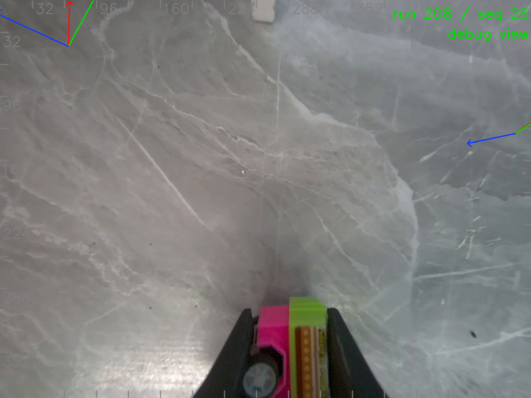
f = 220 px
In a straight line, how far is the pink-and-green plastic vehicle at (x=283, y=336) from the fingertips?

My estimate: 1.3cm.

